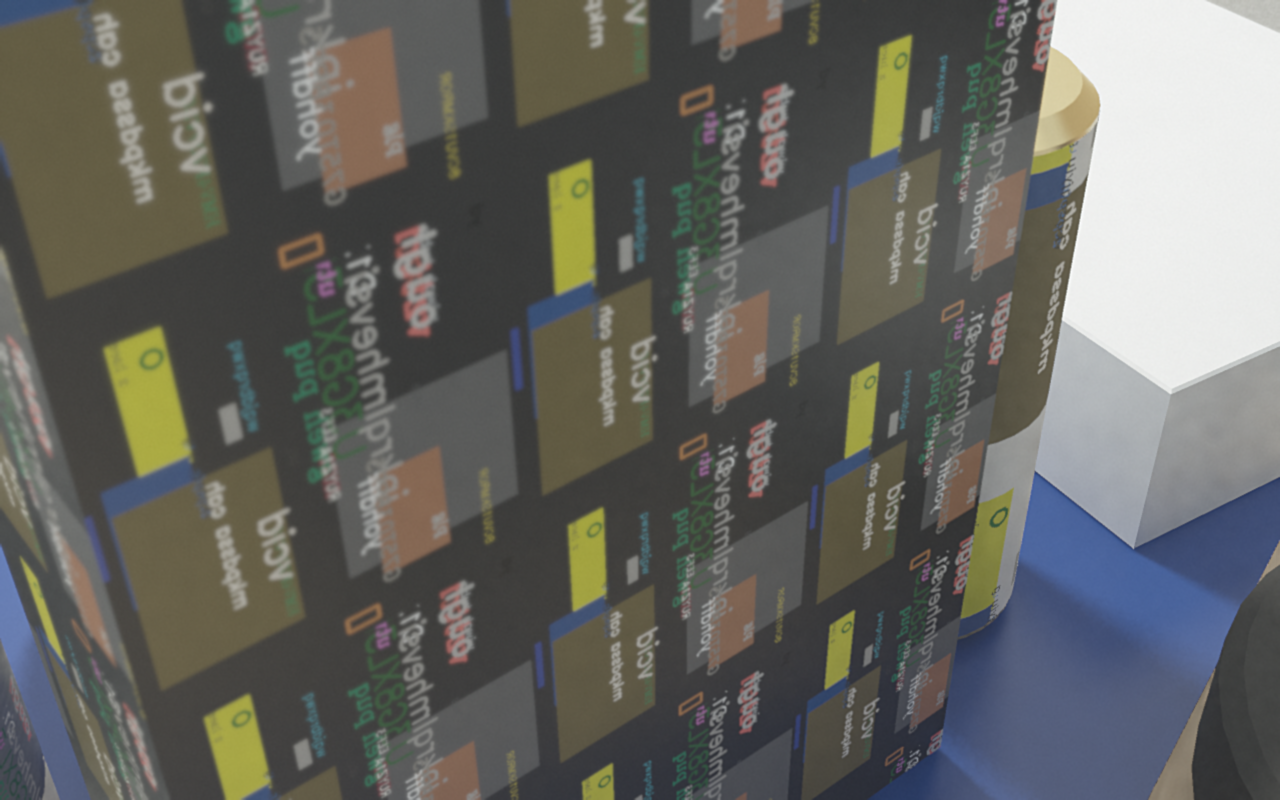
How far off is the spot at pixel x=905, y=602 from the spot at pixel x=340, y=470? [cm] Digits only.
14.2
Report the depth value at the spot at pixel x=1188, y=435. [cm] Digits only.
37.2
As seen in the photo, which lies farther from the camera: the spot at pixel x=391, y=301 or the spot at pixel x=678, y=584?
spot at pixel x=678, y=584
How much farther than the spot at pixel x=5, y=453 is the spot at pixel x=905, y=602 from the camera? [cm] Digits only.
10.4
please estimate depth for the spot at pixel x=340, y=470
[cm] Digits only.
18.7
